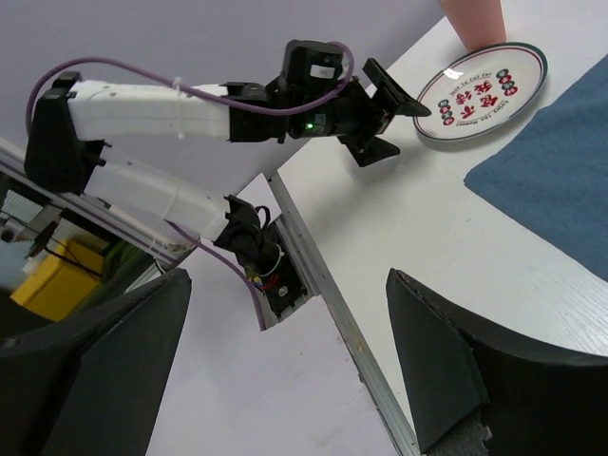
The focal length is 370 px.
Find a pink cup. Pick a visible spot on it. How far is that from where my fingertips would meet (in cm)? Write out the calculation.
Where the fingertips would meet: at (288, 275), depth: about 14.9 cm
Pink cup: at (476, 19), depth: about 58.2 cm
Forward = object depth - fingertip depth = 58.2 - 14.9 = 43.3 cm
Right of the fingertips: about 27.9 cm
Down from the fingertips: about -35.5 cm
Total distance = sqrt(forward^2 + right^2 + down^2) = sqrt(43.3^2 + 27.9^2 + (-35.5)^2) = 62.6 cm
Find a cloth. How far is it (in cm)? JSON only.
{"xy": [547, 180], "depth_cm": 44.5}
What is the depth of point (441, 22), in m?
0.771
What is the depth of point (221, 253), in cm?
83.9
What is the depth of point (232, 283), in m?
0.749
